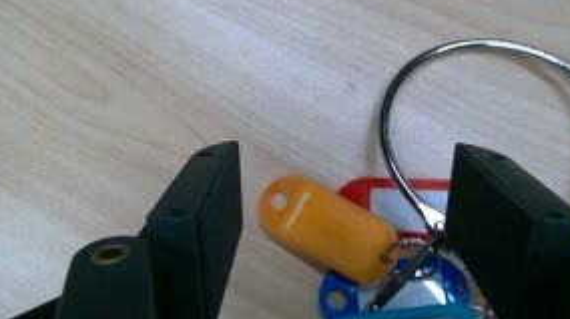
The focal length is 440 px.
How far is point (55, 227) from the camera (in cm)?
14.0
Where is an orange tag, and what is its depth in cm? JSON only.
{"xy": [338, 235], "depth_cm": 13.8}
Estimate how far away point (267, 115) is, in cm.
15.4
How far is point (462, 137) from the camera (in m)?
0.156
